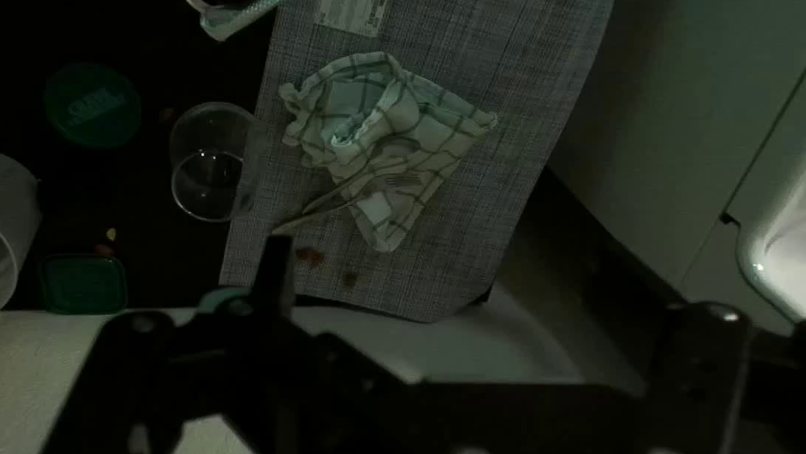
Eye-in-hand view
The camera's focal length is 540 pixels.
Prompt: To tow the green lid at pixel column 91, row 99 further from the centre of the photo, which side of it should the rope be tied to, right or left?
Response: Left.

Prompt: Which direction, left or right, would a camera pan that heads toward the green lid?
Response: Left.

